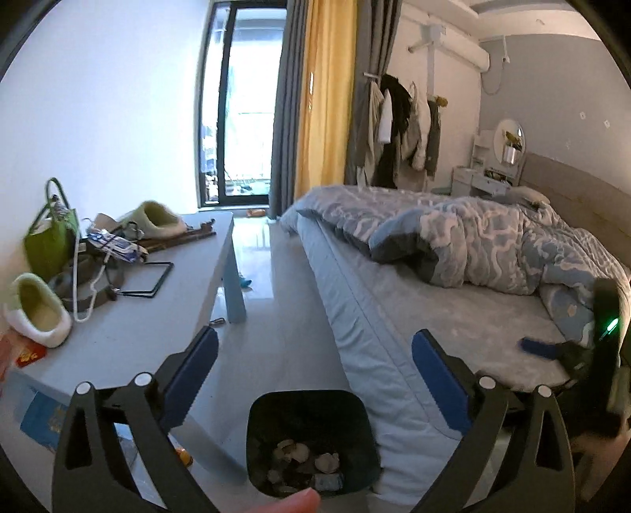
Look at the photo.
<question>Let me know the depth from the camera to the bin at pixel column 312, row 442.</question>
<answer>Approximately 52.3 cm.</answer>
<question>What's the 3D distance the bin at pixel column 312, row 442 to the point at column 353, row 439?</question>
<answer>Approximately 16.5 cm.</answer>
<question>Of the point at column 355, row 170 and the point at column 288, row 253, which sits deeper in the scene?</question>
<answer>The point at column 355, row 170.</answer>
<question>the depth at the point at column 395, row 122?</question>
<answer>Approximately 164.2 cm.</answer>
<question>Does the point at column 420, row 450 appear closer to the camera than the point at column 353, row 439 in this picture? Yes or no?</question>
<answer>Yes.</answer>
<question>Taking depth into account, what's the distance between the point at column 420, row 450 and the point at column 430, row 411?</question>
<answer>Approximately 6.3 cm.</answer>
